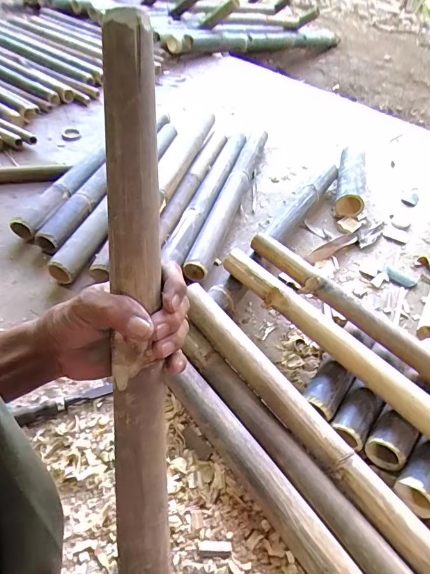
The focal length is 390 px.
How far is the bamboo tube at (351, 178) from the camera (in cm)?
110.3
